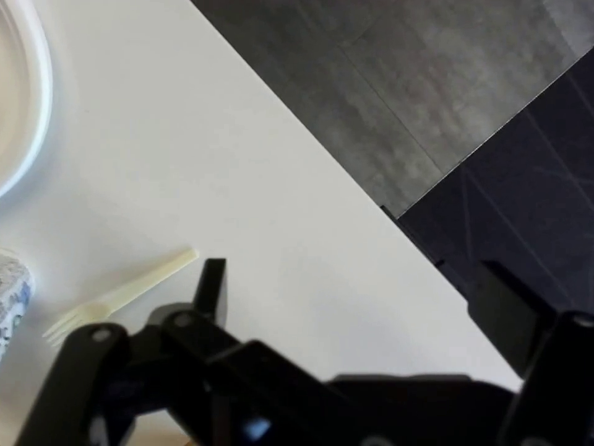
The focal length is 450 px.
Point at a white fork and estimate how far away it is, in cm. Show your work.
Location: (89, 313)
Edge pixels: (45, 338), (197, 253)
Apparent span = sqrt((197 - 45)^2 + (338 - 253)^2) = 174 px
Physical span: about 16.1 cm
Distance from the camera = focal length * physical span / apparent span = 450 * 16.1 / 174 = 41.6 cm
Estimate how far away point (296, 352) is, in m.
0.437
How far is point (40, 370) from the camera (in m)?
0.426
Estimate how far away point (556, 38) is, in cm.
117.5
